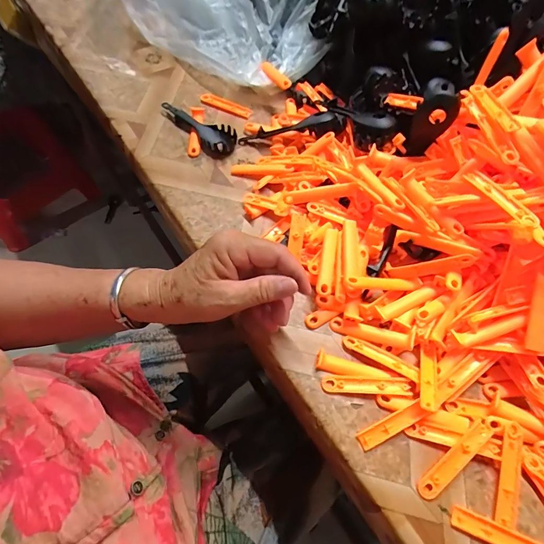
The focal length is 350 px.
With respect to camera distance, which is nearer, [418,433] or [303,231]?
[418,433]

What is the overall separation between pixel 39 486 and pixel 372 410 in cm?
25.0

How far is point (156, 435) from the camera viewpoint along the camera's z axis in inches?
14.81

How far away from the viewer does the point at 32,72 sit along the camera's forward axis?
75.4cm

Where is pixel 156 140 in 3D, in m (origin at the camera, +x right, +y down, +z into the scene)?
(-0.147, -0.168, 0.447)

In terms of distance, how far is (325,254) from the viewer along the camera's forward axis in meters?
0.35

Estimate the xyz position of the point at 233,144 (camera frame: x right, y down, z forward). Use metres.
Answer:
(-0.048, -0.158, 0.435)

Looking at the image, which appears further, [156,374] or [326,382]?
[156,374]

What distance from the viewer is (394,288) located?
0.34 metres

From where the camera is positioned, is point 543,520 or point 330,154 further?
point 330,154

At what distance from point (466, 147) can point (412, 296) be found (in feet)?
0.49

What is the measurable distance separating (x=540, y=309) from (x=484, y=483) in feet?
0.48

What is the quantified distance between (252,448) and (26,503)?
0.869ft

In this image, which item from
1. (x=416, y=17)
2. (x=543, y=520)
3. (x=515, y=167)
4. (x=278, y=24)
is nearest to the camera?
(x=543, y=520)

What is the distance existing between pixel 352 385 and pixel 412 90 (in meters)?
0.32

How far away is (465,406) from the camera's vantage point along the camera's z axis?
1.002ft

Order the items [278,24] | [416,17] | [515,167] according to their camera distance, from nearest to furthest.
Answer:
1. [515,167]
2. [416,17]
3. [278,24]

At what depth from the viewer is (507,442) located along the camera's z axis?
0.29 meters

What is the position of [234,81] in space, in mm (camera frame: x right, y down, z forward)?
(-52, -267, 492)

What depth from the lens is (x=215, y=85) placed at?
503mm

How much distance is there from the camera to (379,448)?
290 mm

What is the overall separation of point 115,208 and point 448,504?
1273 mm

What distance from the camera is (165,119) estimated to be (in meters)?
0.46
